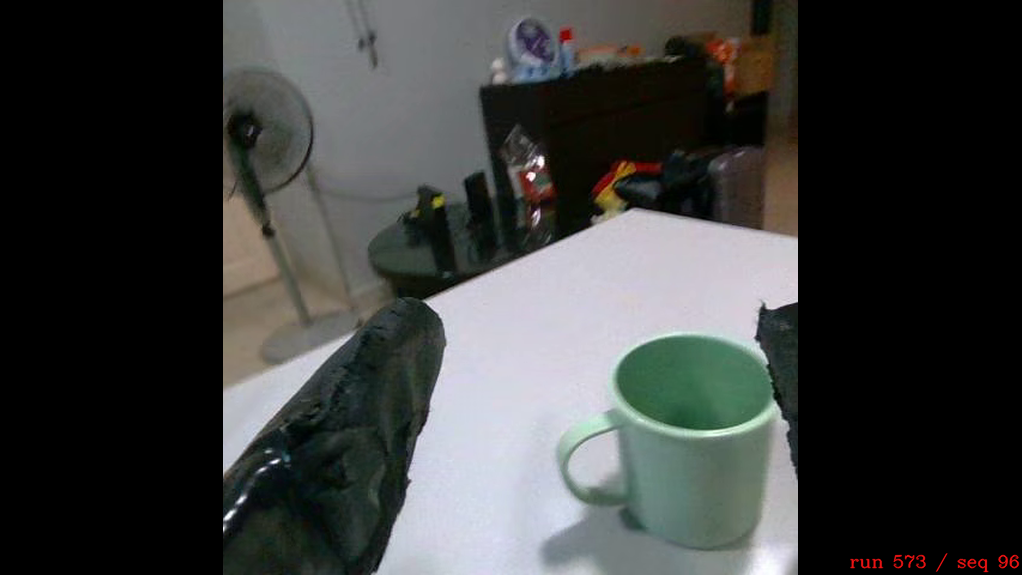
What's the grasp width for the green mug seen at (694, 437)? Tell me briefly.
9.1 centimetres wide.
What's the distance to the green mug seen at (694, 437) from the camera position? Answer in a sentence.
The green mug seen at (694, 437) sits about 21.4 centimetres away.
